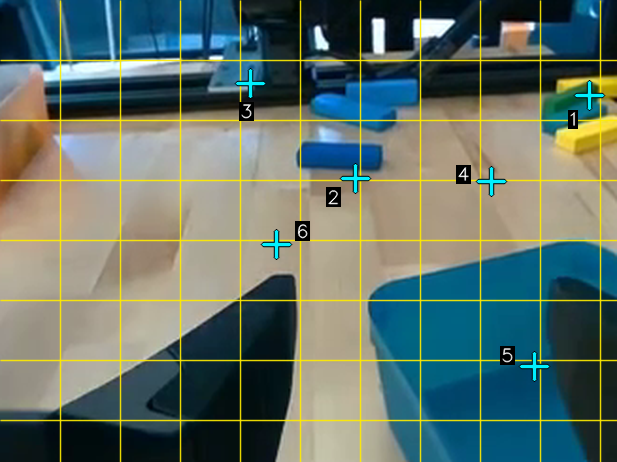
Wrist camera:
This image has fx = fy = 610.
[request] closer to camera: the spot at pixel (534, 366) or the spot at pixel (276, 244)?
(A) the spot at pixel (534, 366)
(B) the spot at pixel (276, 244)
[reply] A
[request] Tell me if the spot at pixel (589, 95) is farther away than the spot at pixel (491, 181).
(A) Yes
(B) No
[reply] A
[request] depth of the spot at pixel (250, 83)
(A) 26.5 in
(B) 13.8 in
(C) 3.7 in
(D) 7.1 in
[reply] A
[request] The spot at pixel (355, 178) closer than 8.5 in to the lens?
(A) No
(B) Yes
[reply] A
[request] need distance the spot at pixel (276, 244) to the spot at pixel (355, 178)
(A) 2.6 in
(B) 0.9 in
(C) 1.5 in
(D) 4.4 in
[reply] D
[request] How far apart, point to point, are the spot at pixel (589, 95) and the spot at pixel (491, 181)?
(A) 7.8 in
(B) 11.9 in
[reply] A
